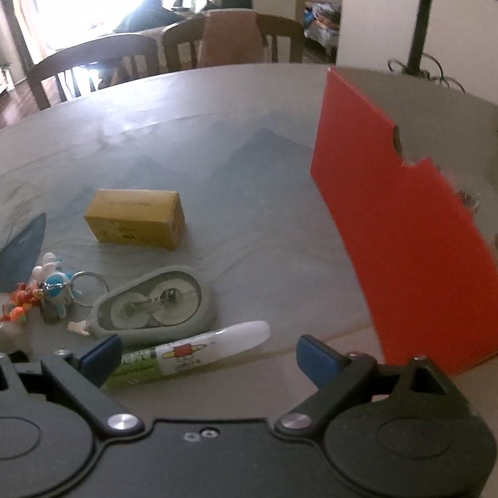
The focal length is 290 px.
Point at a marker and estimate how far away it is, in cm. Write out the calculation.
Position in the image: (193, 355)
Edge pixels: (184, 338), (192, 368)
Apparent size = sqrt((192 - 184)**2 + (368 - 338)**2) = 31 px
Real size ~ 1.7 cm
Distance from the camera = focal length * real size / apparent size = 290 * 1.7 / 31 = 15.9 cm
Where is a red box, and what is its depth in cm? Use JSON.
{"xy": [410, 244], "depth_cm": 11.8}
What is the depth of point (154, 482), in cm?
3.9
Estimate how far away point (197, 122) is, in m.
0.287
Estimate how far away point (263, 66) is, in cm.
38.5
